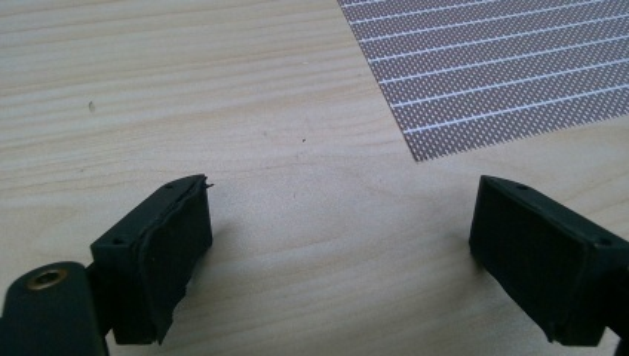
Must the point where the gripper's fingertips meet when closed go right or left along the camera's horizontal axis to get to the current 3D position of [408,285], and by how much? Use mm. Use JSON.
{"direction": "right", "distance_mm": 18}

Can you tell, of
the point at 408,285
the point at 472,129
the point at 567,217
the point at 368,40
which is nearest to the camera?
the point at 567,217

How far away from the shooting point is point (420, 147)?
0.117 meters

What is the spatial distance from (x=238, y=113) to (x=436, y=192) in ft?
0.257

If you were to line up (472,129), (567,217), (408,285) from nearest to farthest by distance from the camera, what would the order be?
(567,217)
(408,285)
(472,129)

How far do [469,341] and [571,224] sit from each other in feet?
0.143

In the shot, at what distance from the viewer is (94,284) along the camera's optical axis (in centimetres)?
6.0

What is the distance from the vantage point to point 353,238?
10.1 centimetres

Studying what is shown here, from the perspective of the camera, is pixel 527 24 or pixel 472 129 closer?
pixel 472 129

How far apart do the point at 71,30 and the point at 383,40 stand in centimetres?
14.3

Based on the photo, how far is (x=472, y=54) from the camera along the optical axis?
0.139m

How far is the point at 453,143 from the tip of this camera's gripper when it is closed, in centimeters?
4.6

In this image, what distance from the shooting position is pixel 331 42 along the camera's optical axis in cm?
14.3

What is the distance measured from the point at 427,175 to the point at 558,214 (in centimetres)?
4.7

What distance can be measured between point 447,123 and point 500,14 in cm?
7.5

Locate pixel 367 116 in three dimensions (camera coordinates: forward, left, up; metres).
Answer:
(0.123, -0.020, 0.024)

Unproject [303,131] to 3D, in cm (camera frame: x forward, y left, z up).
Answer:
(12.0, 0.4, 1.7)

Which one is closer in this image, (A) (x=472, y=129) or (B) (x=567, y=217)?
(B) (x=567, y=217)

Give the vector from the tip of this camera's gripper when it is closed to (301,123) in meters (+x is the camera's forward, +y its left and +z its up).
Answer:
(0.008, 0.014, 0.028)

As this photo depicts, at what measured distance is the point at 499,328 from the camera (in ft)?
0.290

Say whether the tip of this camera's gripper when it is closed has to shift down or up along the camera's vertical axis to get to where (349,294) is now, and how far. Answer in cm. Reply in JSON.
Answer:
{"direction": "down", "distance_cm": 2.6}

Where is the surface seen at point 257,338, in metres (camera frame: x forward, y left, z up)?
(0.087, 0.016, -0.044)

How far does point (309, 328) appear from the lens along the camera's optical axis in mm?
89

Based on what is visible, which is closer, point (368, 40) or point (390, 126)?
point (390, 126)

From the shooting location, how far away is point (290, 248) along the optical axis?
3.91 inches

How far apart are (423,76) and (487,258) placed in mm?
79

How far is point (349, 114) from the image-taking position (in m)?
0.124
